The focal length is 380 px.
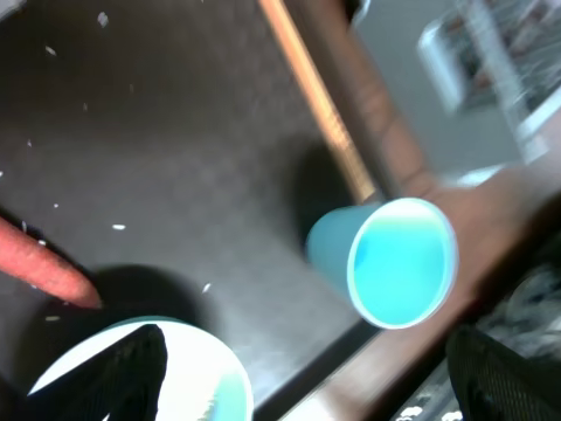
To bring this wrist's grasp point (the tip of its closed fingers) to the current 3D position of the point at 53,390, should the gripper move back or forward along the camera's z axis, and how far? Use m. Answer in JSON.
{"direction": "back", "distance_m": 0.029}

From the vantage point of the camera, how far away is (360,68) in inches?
11.80

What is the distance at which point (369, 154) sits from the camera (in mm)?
299

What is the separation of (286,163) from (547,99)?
235 mm

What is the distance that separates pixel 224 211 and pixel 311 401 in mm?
164

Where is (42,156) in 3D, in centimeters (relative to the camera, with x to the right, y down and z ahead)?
(-13.7, -3.2, 23.0)

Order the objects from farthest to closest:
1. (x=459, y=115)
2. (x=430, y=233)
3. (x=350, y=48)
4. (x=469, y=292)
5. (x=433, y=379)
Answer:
(x=469, y=292), (x=433, y=379), (x=350, y=48), (x=459, y=115), (x=430, y=233)

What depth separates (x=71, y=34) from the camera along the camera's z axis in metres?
0.232

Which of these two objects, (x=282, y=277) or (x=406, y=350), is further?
(x=406, y=350)

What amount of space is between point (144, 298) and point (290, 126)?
0.507ft

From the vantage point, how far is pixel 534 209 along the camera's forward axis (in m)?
0.373

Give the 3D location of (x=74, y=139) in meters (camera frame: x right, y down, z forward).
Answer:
(-0.122, -0.042, 0.235)

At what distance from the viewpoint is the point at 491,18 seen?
0.317 m

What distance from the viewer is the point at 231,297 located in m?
0.271

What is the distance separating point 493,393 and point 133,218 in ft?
0.733

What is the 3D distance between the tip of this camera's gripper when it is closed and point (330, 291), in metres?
0.207

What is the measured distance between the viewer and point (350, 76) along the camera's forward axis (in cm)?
29.6

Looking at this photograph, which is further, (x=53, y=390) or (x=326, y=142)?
(x=326, y=142)

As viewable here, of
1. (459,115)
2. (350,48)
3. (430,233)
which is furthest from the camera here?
(350,48)

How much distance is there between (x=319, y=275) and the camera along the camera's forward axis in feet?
0.962

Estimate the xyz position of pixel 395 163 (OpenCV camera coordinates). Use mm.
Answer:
(97, -40, 313)

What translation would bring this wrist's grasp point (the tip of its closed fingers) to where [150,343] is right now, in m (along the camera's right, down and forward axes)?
(-0.037, -0.003, -0.005)

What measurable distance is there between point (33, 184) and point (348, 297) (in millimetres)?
193

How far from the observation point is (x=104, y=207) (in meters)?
0.242

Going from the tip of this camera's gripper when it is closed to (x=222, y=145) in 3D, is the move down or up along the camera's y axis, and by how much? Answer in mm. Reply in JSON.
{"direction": "up", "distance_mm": 78}

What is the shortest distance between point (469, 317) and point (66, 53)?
1.248 ft

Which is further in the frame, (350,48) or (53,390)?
(350,48)
